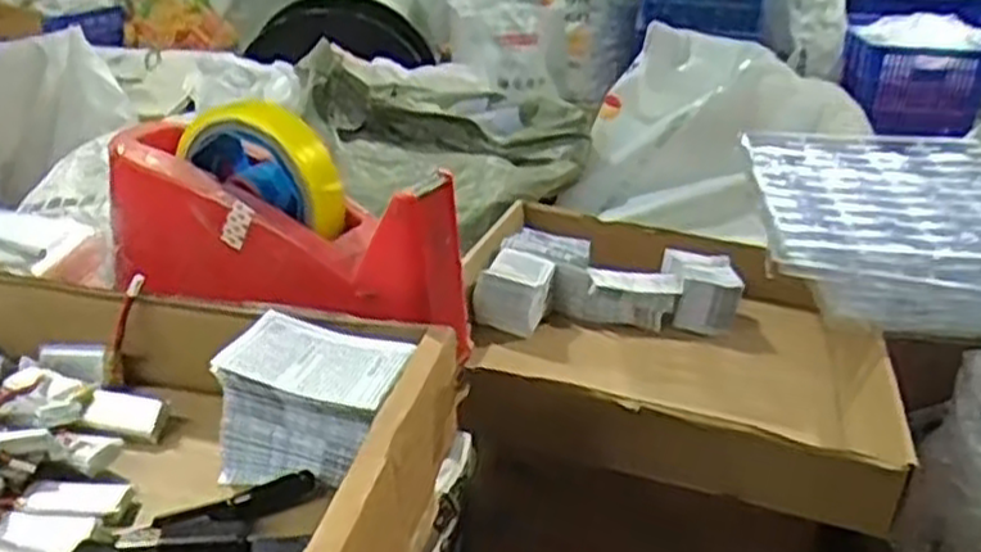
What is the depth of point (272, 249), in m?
0.41
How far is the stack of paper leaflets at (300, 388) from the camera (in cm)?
39.2
